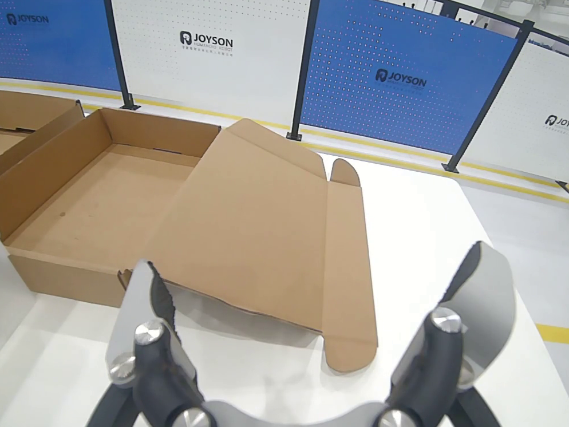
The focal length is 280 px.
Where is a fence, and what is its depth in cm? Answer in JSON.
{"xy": [459, 80], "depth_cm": 200.7}
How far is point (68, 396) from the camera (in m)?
0.226
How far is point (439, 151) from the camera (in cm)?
244.2
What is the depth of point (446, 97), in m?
2.103
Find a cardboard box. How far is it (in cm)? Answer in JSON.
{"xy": [248, 225], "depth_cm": 33.6}
